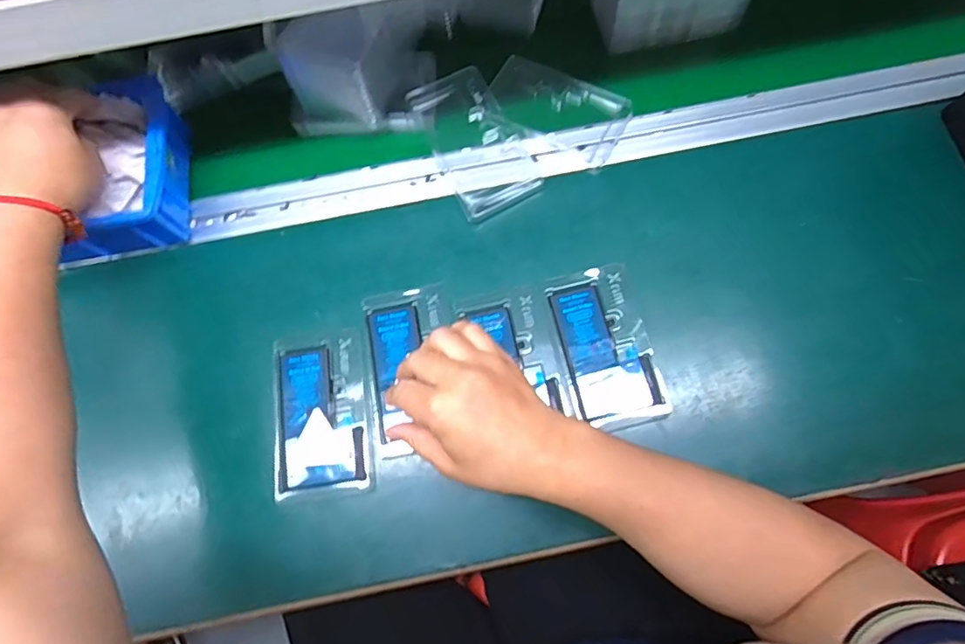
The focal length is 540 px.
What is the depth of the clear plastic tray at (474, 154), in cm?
48.1
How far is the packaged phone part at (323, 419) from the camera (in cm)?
42.4
